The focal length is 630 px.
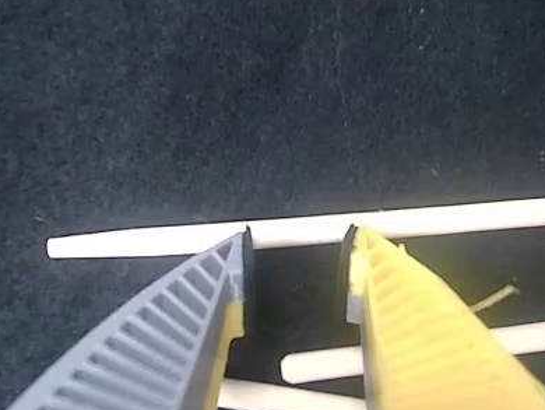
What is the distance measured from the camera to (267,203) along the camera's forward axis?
13.3cm

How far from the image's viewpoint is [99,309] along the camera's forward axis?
0.136 meters

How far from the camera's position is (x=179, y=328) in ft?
0.321

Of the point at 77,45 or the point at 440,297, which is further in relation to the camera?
the point at 77,45

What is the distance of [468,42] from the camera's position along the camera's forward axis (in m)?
0.128

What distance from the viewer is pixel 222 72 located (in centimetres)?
13.0

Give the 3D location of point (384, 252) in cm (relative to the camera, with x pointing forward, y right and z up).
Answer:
(11.8, 2.1, -0.9)

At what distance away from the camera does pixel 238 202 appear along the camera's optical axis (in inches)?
5.24

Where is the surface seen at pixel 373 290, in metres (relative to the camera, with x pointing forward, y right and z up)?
(0.107, 0.017, -0.014)

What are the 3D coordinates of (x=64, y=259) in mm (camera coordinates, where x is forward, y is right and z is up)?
(136, -43, -11)

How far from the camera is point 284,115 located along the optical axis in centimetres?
13.1

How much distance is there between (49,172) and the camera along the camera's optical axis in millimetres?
134

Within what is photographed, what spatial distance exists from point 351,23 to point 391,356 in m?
0.070

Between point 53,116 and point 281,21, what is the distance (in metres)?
0.050

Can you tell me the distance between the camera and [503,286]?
13.3 centimetres

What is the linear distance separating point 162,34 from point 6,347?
0.072 m

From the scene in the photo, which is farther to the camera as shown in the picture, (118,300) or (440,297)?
(118,300)

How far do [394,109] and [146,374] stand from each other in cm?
7.3

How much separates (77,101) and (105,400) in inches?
2.70

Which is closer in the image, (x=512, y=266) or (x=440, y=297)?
(x=440, y=297)
